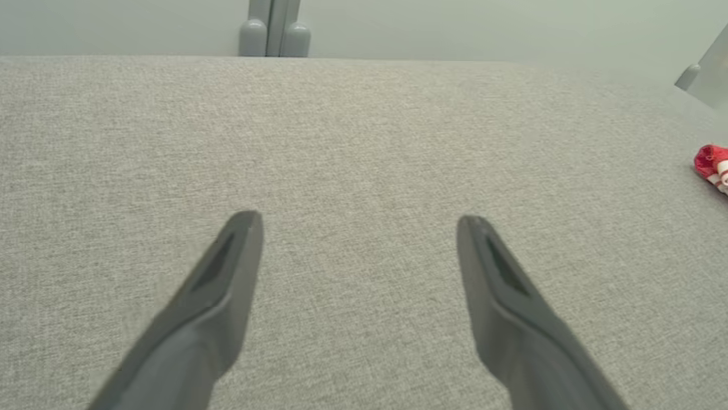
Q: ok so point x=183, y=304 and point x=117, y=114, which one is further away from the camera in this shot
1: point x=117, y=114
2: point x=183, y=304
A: 1
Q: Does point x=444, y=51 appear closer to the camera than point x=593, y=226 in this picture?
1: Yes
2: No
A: 2
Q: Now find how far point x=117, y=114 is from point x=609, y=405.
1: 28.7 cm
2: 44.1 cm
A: 1
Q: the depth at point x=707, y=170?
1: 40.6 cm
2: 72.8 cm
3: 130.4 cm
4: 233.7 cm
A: 1
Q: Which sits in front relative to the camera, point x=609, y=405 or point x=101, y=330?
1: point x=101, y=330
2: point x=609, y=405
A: 2
